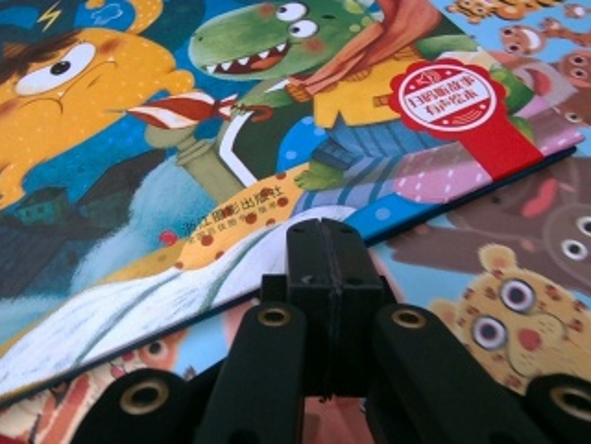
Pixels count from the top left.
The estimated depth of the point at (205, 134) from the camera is 0.13m.
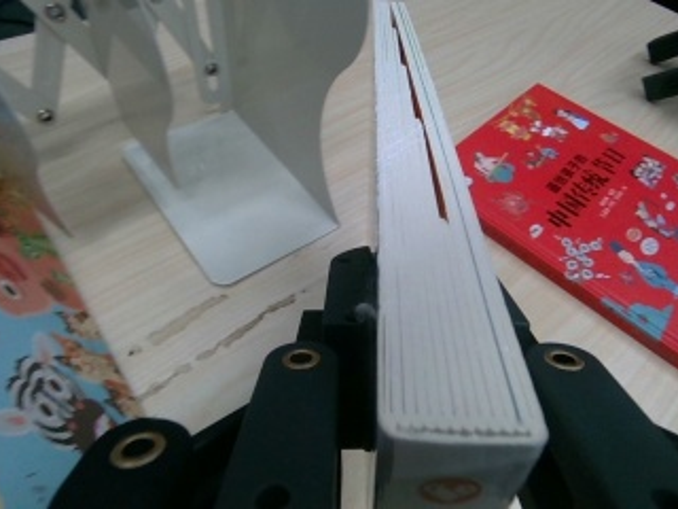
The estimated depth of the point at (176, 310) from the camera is 0.25m.
